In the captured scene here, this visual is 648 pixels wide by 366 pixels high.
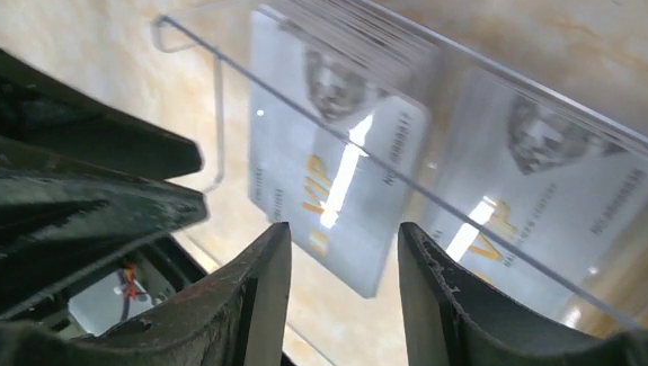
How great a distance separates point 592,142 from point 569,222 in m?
0.027

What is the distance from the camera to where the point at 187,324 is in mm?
76

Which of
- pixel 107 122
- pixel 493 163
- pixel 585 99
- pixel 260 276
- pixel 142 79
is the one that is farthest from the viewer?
pixel 142 79

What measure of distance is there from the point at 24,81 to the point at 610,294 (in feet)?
0.661

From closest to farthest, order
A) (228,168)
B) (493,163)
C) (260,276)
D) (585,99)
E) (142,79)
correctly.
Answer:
(260,276), (585,99), (493,163), (228,168), (142,79)

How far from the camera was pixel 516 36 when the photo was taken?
131 mm

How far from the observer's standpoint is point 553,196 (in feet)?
0.454

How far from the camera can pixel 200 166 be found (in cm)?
20.4

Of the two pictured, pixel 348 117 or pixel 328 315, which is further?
pixel 328 315

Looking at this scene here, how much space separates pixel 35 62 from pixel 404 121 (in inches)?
16.30

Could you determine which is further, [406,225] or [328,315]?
[328,315]

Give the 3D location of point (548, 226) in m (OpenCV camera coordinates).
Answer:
(0.068, 0.013, 0.144)

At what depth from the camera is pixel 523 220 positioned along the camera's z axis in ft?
0.490

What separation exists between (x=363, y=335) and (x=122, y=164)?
0.155m

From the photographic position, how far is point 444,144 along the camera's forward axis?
162 millimetres

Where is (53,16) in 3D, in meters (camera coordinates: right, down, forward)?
(-0.192, -0.119, 0.353)

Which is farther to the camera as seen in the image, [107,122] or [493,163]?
[107,122]

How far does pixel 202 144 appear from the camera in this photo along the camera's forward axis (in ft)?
0.957

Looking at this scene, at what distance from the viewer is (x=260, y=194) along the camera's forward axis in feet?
0.643

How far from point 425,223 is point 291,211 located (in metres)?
0.050

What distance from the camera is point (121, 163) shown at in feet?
0.631

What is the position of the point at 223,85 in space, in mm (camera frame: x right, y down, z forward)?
(-49, -49, 245)

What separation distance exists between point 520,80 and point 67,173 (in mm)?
138
